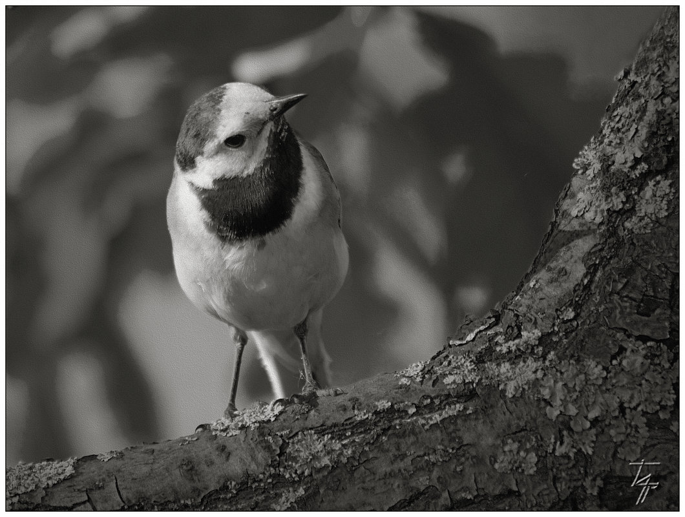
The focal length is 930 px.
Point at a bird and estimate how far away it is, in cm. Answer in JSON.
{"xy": [257, 232], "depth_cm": 30.1}
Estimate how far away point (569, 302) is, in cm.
28.2
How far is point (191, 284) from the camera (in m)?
0.316
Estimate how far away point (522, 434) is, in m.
0.281
